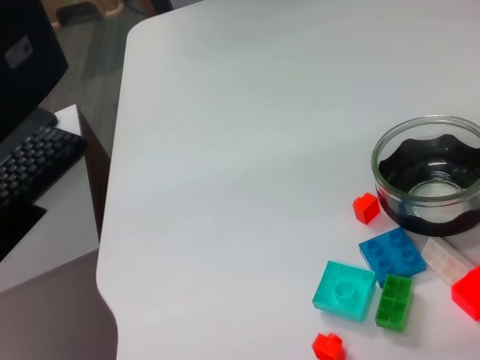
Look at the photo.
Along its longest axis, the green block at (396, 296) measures 1.3 inches.
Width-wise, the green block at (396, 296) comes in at 0.7 inches.
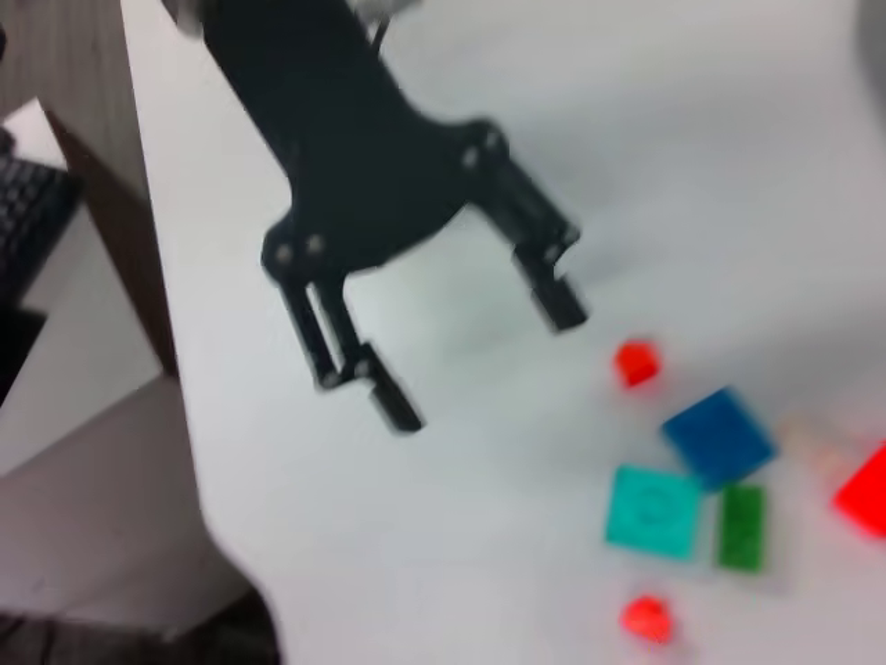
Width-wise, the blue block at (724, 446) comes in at 1.2 inches.
